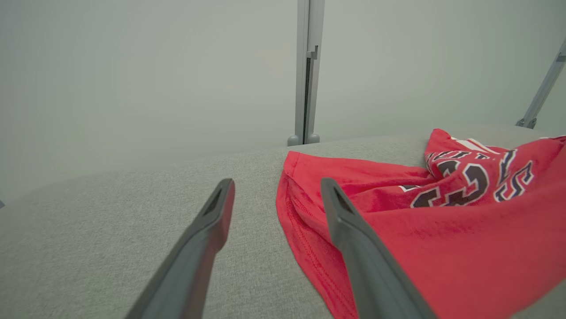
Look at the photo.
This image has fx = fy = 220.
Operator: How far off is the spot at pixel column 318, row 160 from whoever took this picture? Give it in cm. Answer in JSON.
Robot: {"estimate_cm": 32.1}
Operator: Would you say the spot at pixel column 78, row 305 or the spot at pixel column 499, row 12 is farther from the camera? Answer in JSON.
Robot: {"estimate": "spot at pixel column 499, row 12"}
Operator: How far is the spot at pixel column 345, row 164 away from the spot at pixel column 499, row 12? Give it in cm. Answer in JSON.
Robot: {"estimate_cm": 83.9}
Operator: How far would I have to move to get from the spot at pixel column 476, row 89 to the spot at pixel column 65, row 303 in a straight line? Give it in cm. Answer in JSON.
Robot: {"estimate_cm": 115.4}
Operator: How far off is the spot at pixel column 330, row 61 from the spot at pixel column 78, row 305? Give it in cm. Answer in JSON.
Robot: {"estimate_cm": 69.4}
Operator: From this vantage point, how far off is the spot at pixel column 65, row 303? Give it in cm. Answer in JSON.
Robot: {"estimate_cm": 16.1}
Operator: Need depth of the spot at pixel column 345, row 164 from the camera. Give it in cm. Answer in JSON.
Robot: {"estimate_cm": 30.3}
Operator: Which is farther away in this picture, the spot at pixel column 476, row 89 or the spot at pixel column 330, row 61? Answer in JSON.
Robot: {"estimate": "spot at pixel column 476, row 89"}
